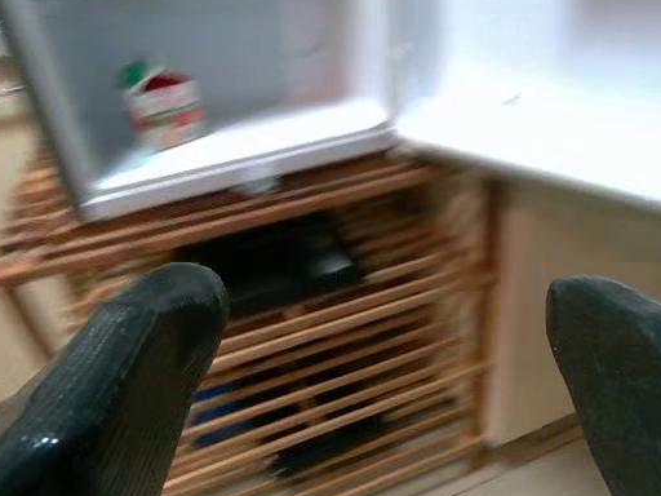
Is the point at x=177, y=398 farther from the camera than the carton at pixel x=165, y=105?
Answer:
no
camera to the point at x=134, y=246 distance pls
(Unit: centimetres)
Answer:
52.1 centimetres
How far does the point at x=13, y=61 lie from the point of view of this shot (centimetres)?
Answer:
46.8 centimetres
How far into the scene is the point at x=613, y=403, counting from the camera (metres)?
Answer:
0.079 metres
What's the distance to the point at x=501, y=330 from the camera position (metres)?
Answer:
0.797 metres
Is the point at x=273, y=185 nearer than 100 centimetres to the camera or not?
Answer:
yes
